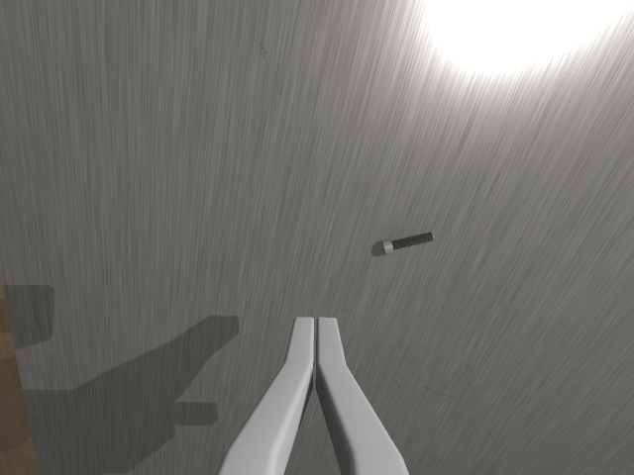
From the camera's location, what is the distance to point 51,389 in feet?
0.782

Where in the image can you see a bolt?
(405, 242)

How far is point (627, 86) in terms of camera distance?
0.158 metres

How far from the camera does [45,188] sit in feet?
0.581

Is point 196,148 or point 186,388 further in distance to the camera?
point 186,388

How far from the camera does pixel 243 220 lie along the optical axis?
0.607 ft

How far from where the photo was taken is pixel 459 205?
0.182m

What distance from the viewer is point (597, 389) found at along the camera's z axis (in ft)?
0.791

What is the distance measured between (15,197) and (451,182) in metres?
0.256

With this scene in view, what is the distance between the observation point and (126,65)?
0.153 metres

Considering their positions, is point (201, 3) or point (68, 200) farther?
point (68, 200)

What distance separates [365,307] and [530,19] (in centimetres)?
18.0

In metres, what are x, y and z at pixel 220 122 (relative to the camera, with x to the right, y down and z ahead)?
(-0.052, -0.062, 0.164)

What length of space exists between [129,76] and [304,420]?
26.8cm

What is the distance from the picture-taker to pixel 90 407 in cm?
24.6

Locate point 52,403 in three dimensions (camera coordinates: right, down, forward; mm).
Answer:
(-212, 133, 244)

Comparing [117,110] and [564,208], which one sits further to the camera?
[564,208]

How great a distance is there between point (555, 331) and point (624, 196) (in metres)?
0.100
